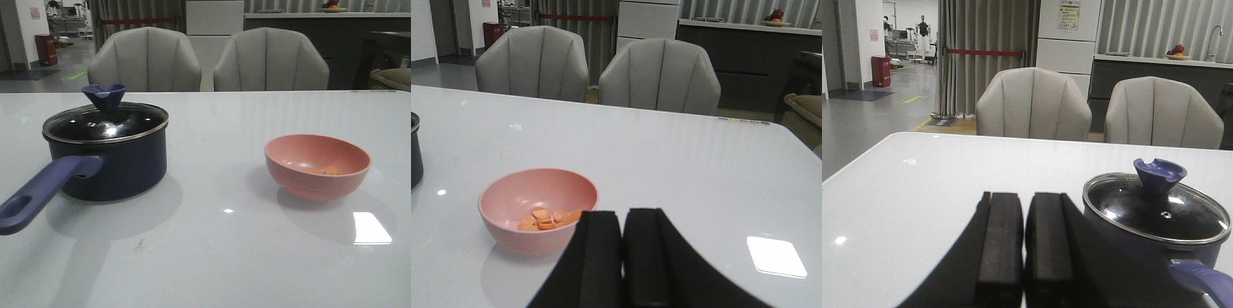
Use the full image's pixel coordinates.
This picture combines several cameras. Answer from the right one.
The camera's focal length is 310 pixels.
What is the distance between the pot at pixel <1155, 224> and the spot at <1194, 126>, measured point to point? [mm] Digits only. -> 1127
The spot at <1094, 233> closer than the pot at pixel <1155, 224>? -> Yes.
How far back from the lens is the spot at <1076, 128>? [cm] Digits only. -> 130.2
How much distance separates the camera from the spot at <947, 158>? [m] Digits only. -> 0.729
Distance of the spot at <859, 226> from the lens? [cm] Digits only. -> 45.9
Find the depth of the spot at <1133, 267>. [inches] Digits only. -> 3.0
